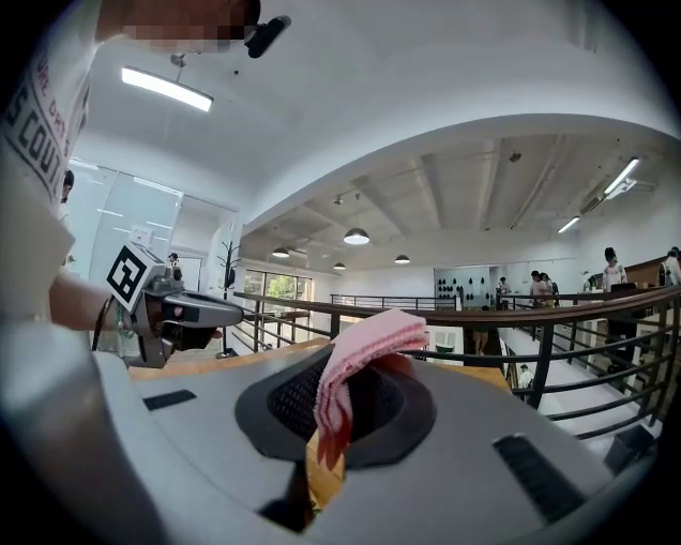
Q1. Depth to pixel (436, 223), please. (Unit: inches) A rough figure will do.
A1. 176 inches

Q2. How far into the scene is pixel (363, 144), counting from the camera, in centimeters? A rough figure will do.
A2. 108 centimeters

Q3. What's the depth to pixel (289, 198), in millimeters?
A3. 1638 millimeters

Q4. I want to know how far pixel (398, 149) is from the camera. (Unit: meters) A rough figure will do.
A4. 0.94 meters

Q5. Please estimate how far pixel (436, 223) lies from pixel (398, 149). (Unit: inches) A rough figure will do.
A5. 174 inches

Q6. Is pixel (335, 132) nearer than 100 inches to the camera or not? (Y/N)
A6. Y

